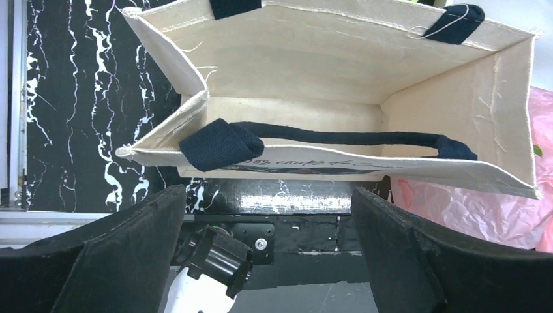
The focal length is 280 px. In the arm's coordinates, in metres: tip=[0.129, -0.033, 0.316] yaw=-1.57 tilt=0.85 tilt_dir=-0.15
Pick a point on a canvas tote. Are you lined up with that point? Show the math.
Canvas tote: at (339, 78)
Going straight down, the gripper lands at: (238, 162)
Gap right in the image ≈ 0.130 m
Gap up in the image ≈ 0.116 m
Image right, in the arm's axes = (cos(yaw), sin(yaw)) = (cos(-1.57), sin(-1.57)) = (0.001, -1.000)
Image up, in the arm's axes = (-sin(yaw), cos(yaw)) = (1.000, 0.001)
Move = gap right · image right + gap up · image up = 0.130 · (0.001, -1.000) + 0.116 · (1.000, 0.001) = (0.116, -0.130) m
New position = tip + move = (0.129, -0.033) + (0.116, -0.130) = (0.245, -0.163) m
Length of the move = √(0.116² + (-0.130)²) = 0.174 m
Lined up (within 0.02 m)? 0.174 ≥ 0.02, so no
